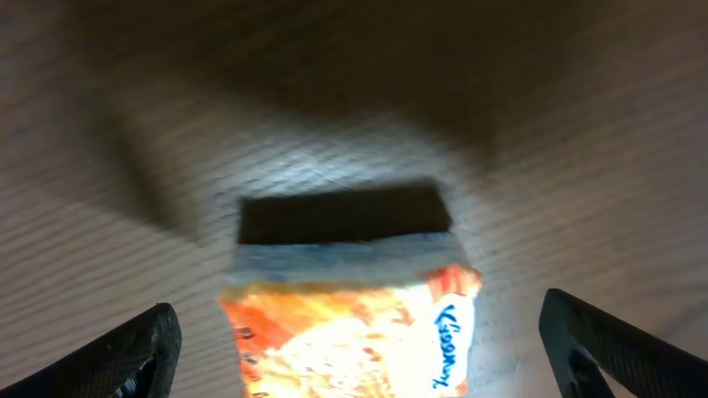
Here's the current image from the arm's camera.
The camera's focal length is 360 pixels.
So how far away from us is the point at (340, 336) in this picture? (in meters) 0.097
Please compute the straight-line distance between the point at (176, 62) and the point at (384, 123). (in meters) 0.057
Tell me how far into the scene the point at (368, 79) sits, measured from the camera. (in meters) 0.096
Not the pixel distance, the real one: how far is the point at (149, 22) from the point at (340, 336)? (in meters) 0.093
